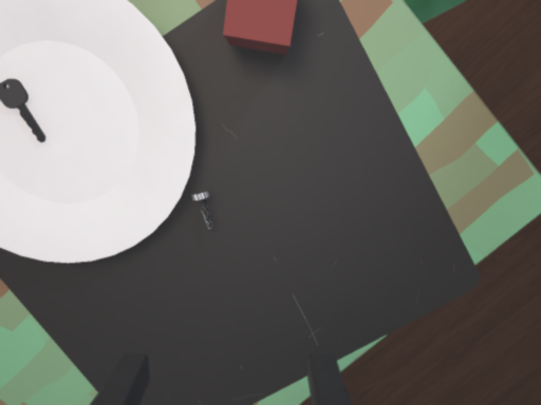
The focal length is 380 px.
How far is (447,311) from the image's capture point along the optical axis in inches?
52.17

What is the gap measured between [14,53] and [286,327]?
31.9 centimetres

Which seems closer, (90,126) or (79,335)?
(90,126)

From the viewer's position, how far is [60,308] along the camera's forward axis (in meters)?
0.351

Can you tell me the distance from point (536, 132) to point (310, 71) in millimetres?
1179

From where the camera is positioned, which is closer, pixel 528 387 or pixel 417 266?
pixel 417 266

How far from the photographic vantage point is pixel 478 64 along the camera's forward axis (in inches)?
44.34

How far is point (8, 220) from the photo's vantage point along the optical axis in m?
0.317

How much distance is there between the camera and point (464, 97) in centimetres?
30.8

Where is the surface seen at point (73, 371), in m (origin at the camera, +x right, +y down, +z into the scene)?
(-0.189, 0.162, 0.367)

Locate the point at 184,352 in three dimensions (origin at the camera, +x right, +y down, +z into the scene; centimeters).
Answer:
(-8.1, 14.2, 36.3)

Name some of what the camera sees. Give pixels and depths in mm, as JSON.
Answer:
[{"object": "bolt", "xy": [203, 206], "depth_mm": 318}, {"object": "plate", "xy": [91, 129], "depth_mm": 307}, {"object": "key", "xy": [19, 101], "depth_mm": 298}, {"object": "cube", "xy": [260, 24], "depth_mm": 252}]

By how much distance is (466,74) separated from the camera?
1132 mm

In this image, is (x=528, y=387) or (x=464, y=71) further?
(x=528, y=387)

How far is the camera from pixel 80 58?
0.965ft

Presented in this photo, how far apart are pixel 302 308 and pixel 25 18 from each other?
1.053ft

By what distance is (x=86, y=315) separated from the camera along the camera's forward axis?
13.88 inches

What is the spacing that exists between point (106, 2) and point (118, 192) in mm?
142
